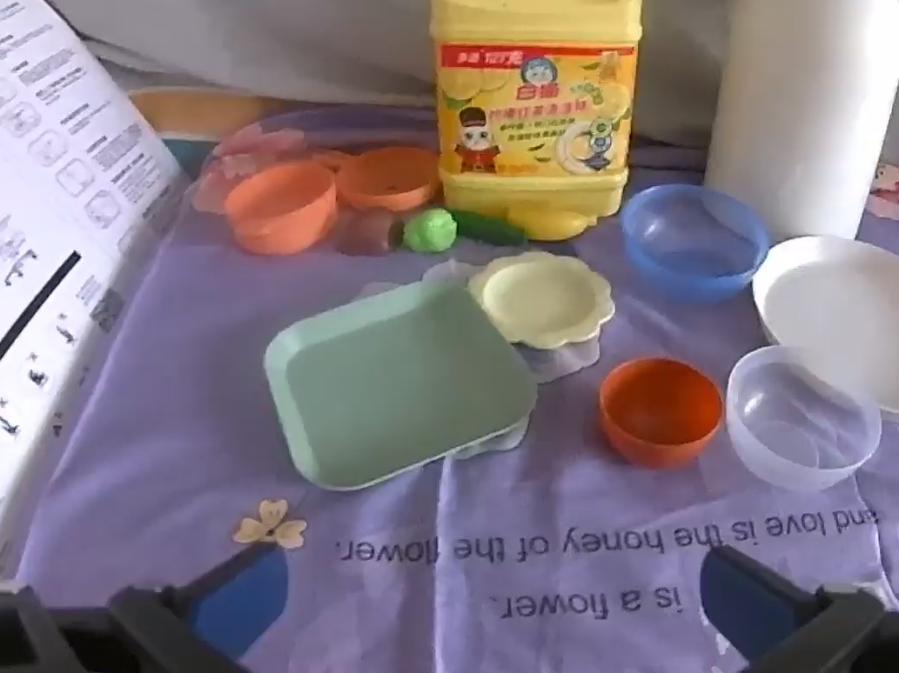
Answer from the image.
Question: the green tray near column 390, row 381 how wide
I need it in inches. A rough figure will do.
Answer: 6 in

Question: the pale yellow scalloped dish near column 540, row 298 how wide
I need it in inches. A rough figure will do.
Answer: 4 in

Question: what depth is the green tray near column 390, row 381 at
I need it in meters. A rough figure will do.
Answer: 0.39 m

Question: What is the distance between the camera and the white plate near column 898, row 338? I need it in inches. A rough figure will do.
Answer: 16 in

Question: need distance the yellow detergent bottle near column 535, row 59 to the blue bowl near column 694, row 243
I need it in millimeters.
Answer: 187 mm

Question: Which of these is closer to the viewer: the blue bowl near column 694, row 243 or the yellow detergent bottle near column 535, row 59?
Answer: The yellow detergent bottle

